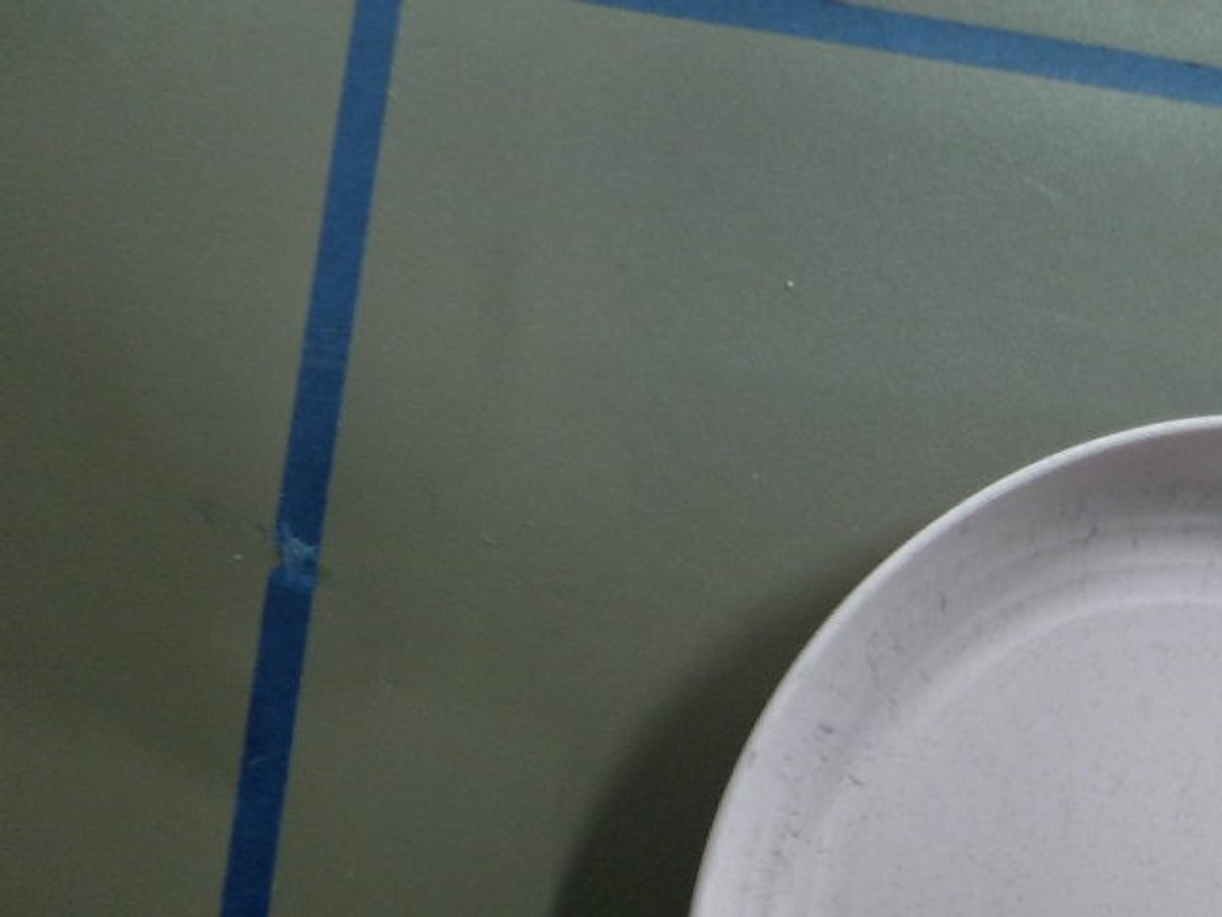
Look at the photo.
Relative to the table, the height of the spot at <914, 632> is two centimetres.
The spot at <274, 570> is zero centimetres above the table.
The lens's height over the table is nineteen centimetres.
